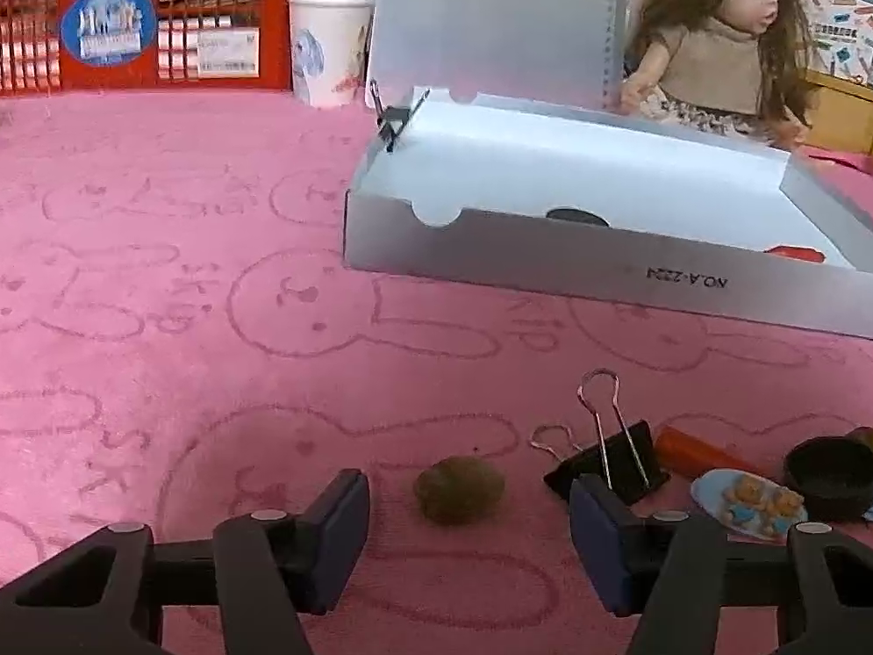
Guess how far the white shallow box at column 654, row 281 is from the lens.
10.9 inches
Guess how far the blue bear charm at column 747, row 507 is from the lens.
6.8 inches
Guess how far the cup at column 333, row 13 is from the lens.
18.7 inches
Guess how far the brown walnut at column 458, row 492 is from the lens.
6.5 inches
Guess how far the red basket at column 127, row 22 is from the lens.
20.0 inches
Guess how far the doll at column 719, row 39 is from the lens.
20.4 inches
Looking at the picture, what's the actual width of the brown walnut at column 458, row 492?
1.0 inches
